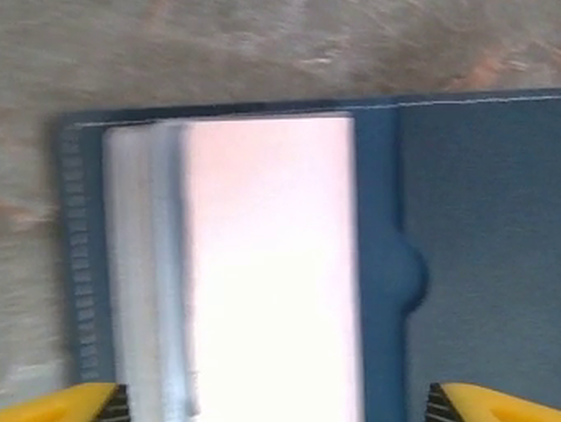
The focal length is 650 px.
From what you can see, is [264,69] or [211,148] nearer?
[211,148]

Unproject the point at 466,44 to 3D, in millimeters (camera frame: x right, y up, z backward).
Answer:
(65, 58, -221)

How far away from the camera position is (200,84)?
0.546ft

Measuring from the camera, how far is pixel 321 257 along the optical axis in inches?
6.21

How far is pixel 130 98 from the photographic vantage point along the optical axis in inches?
6.15

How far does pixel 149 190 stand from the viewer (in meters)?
0.150

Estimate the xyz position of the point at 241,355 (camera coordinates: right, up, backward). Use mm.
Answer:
(-9, -34, -152)

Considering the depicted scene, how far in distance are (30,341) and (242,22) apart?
97 mm

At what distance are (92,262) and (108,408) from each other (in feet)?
0.245

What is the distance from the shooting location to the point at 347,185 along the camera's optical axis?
0.160 meters

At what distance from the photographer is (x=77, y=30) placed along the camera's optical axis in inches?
5.79

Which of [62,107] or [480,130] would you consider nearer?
[62,107]

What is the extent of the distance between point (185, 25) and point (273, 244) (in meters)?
0.061

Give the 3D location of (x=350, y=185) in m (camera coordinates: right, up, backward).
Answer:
(0.017, 0.006, -0.161)

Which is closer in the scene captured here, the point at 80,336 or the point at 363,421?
the point at 80,336

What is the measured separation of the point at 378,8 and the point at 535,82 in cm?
8.4

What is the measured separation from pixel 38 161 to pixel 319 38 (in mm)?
87

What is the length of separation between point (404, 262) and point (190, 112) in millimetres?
71

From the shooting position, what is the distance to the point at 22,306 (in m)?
0.148

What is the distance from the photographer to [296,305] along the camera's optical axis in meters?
0.157

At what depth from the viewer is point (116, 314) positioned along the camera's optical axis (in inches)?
6.23
